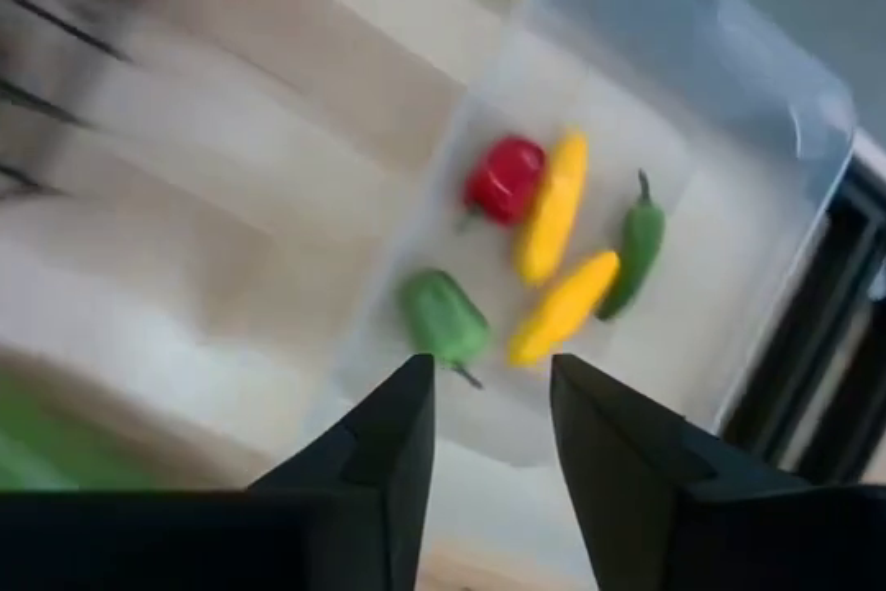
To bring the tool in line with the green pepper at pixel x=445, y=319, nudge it left.
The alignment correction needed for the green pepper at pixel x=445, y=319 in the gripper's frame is 0.5 in left and 0.8 in down.
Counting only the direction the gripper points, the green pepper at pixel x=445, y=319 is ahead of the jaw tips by 3.2 in.
